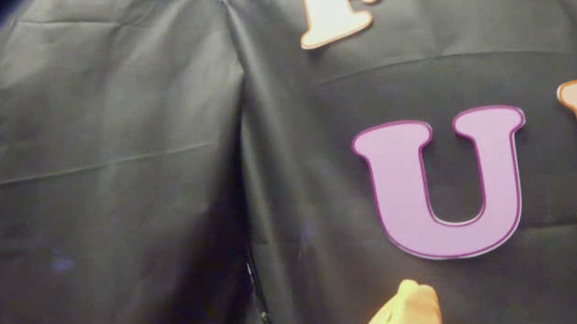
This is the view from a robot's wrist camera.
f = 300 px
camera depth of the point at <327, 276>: 0.56 m.
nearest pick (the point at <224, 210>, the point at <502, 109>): The point at <502, 109>.
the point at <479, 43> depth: 0.43 m.
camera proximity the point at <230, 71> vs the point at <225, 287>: The point at <225, 287>.
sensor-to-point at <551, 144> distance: 0.35 m.
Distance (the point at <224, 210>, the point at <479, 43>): 0.57 m.
